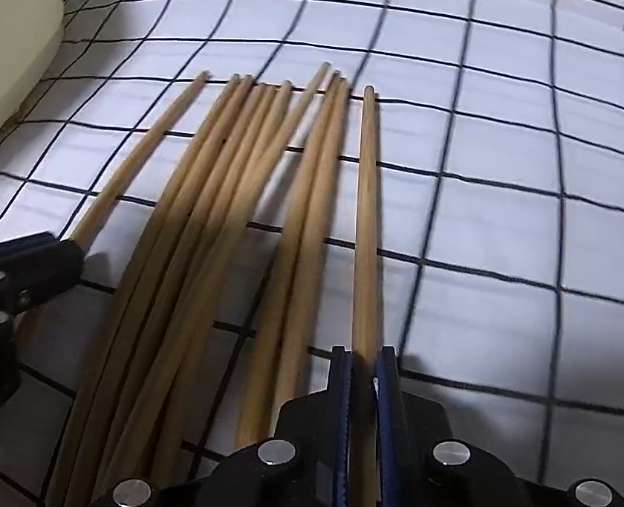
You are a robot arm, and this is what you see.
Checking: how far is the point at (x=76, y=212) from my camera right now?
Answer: 7.0in or so.
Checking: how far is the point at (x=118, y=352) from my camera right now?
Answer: 5.3in or so.
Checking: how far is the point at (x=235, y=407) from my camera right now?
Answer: 5.0in or so.
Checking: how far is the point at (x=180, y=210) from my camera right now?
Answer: 6.5in or so.
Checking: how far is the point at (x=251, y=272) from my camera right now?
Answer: 5.9in or so.
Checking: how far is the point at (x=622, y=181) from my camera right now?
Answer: 6.0in or so.
